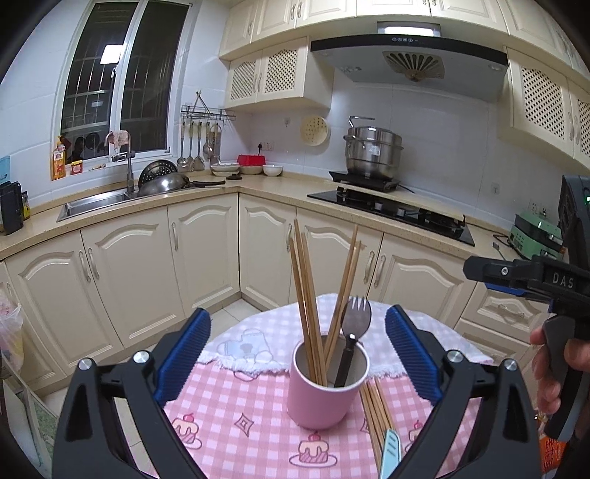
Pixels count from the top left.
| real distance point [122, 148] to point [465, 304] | 72.4 inches |
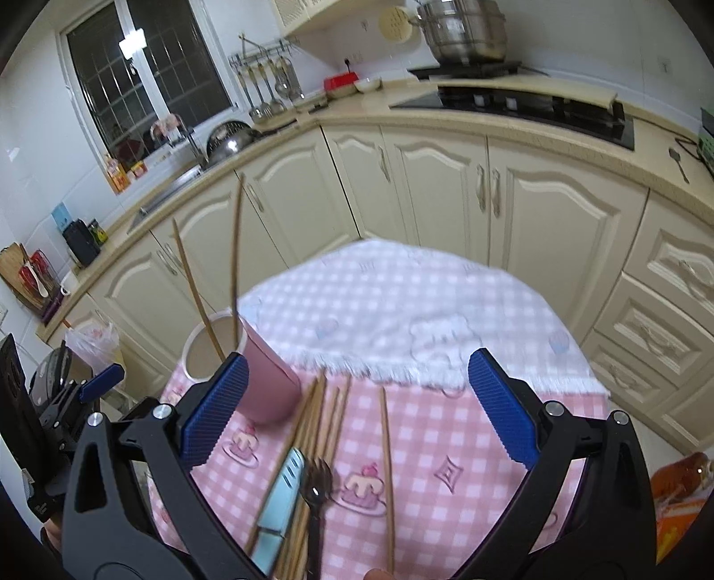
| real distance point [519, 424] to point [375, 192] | 45.2 inches |
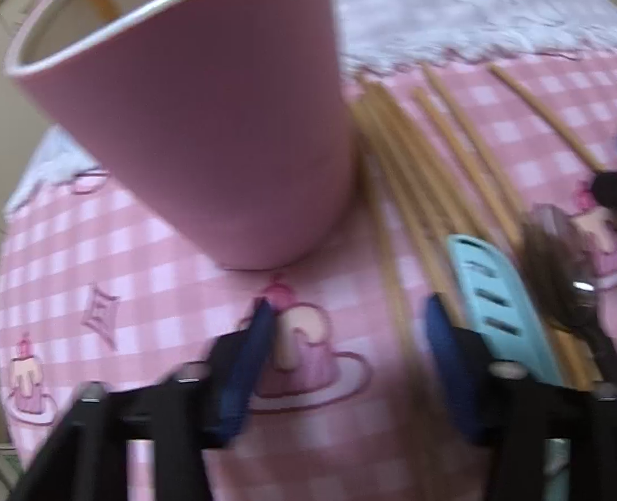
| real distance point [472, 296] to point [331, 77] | 3.3 inches |
